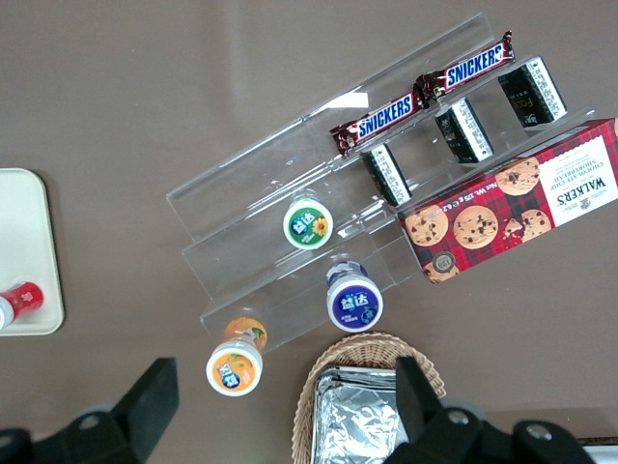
Guess how far pixel 346,345 is from the lens. Roughly is fine. Tell me briefly. Somewhere near 598 mm.
Say the depth of pixel 208,313. Roughly is fine. Tell me briefly. About 498 mm from the camera.
Tell me how far into the scene pixel 407,198 sits, measured from the camera. Roughly is fine. Tell me briefly. 417 mm.
